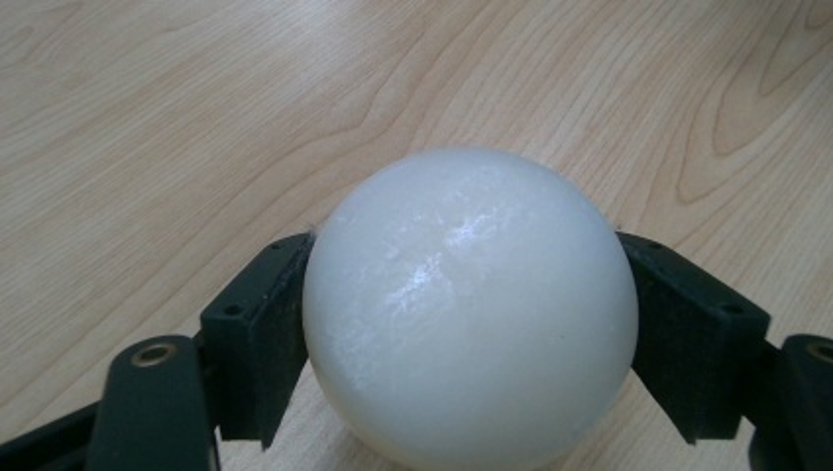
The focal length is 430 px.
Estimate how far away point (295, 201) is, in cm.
16.1
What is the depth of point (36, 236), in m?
0.158
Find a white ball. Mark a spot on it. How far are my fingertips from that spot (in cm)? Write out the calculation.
Where the fingertips would meet: pixel (453, 264), depth ≈ 11.4 cm
White ball: pixel (470, 293), depth ≈ 6.9 cm
Ahead = object depth − fingertip depth = 6.9 − 11.4 = -4.5 cm
Right of the fingertips ≈ -0.1 cm
Down from the fingertips ≈ 0.2 cm
Total distance = √(ahead² + right² + down²) = √((-4.5)² + (-0.1)² + 0.2²) = 4.5 cm
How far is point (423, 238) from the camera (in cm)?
7.3
